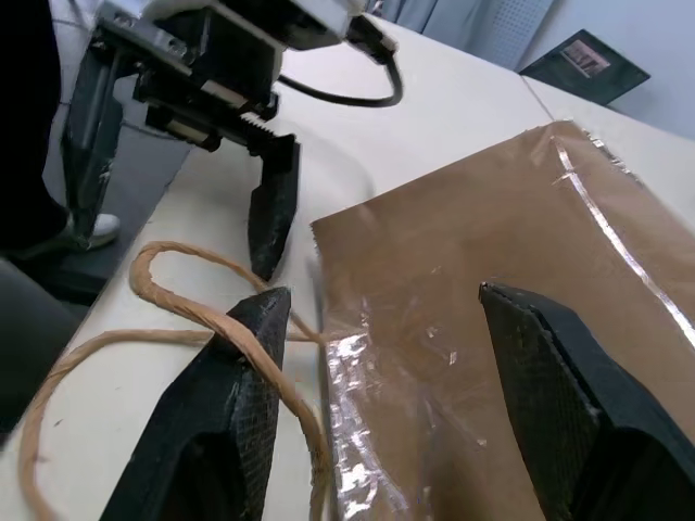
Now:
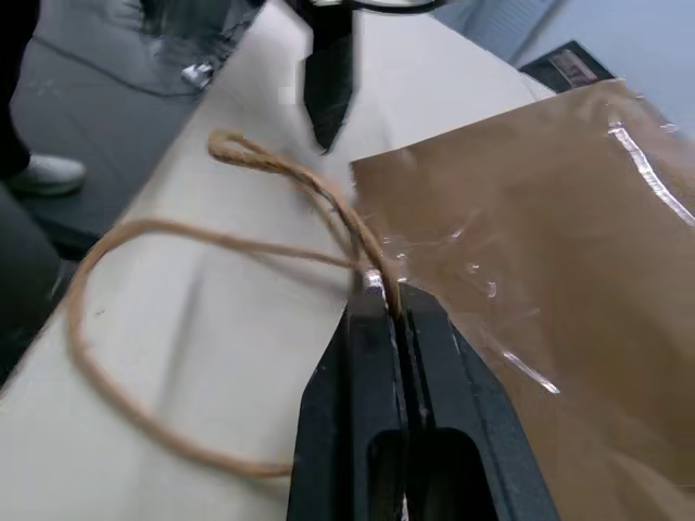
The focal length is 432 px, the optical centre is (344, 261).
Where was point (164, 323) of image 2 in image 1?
[118, 436]
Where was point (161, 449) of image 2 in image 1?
out of view
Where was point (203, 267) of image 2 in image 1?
[161, 369]
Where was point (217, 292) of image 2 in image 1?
hidden
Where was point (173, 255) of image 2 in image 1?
[131, 361]
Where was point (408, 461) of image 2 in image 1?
on the gripper
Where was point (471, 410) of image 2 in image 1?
on the gripper
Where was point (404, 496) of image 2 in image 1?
on the gripper
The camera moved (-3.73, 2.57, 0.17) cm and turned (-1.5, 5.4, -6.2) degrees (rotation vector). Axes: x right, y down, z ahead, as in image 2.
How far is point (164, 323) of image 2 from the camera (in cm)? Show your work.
In image 1: (118, 436)
Lens distortion: small
Corrected for the turn = (118, 436) rotated by (1.5, -5.4, 6.2) degrees = (48, 404)
Parallax in x = 48 - 164 = -116 px
Pixels from centre = 48 - 344 = -296 px
Depth = (focal length * move right - pixels from centre * move ahead) / parallax = (432 * (-3.73) - (-296) * 0.17) / (-116) = (-1611.36 - (-50.32)) / (-116) = -1561.04 / (-116) = 13.5 cm
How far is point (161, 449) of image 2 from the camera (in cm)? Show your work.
In image 1: out of view, so can't triangulate
Depth by eye ~ 10.8 cm
